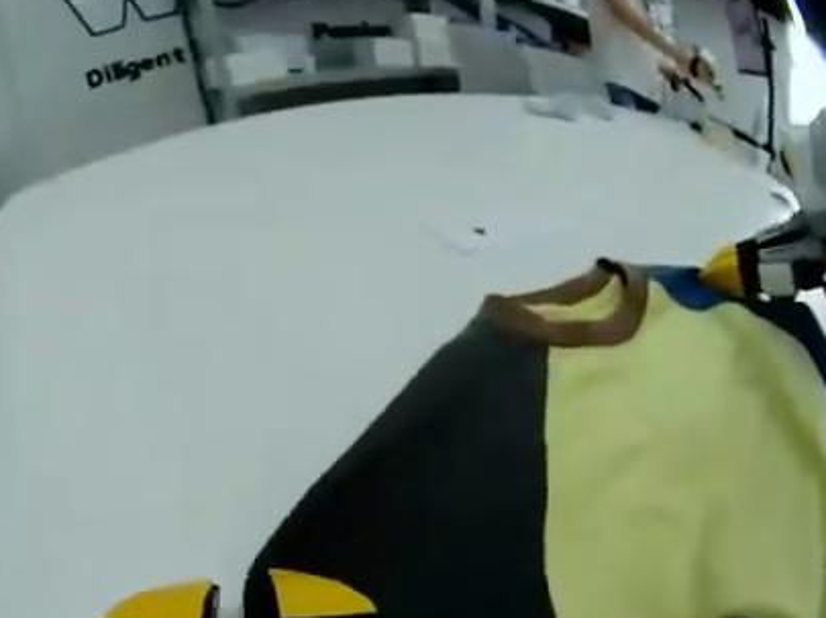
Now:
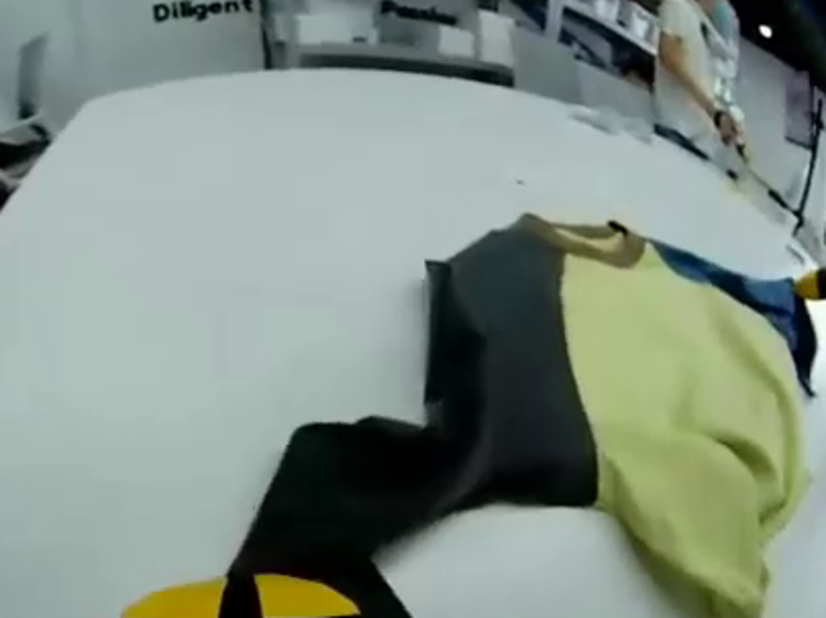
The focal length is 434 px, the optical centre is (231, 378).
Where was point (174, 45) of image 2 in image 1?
[111, 110]
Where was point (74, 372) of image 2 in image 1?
out of view
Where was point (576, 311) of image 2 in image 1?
[559, 452]
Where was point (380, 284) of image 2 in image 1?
[266, 485]
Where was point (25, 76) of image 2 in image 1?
out of view
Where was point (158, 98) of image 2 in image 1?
[69, 190]
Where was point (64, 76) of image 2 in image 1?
[4, 162]
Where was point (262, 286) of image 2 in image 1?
[114, 508]
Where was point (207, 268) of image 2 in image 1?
[59, 478]
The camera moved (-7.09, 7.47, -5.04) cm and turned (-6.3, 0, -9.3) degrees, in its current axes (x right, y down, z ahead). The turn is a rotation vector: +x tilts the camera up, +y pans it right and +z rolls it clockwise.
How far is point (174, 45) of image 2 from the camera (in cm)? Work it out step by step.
Match in image 1: (111, 110)
Lens distortion: too large to triangulate
Depth ≈ 180.0 cm
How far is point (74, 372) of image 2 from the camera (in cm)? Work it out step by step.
Match in image 1: out of view, so can't triangulate
Depth ≈ 19.6 cm
